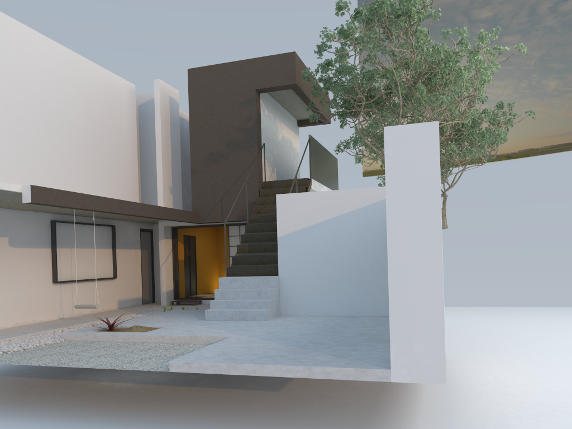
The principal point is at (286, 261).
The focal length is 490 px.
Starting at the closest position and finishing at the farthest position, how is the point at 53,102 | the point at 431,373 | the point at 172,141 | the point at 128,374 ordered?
the point at 431,373
the point at 128,374
the point at 53,102
the point at 172,141

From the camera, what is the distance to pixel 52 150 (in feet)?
33.4

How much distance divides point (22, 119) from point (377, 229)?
704 centimetres

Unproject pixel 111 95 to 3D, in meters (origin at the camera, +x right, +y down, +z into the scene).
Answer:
(-4.26, -4.06, 12.06)

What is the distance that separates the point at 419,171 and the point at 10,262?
787cm

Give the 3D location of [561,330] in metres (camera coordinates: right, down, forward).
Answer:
(6.19, 1.56, 11.10)

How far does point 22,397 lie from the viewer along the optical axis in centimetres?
680

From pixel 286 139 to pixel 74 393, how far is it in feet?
29.6

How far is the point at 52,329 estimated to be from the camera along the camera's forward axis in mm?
8645

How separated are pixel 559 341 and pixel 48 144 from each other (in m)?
11.0

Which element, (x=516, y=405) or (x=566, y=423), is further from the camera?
(x=516, y=405)

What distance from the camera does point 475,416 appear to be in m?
5.44

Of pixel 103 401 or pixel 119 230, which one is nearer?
pixel 103 401

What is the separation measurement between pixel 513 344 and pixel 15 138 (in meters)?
10.3

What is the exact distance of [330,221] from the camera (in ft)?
28.9

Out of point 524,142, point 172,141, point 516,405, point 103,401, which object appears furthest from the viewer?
point 524,142

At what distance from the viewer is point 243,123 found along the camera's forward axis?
11588 millimetres

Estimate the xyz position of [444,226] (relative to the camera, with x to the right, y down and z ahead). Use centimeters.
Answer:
(531, -116, 1649)

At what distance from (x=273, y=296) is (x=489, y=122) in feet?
35.5

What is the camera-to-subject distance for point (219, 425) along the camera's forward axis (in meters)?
5.43

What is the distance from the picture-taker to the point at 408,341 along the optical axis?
14.8 ft

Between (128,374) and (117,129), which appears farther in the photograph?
(117,129)

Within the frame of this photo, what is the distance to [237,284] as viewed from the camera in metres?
9.21
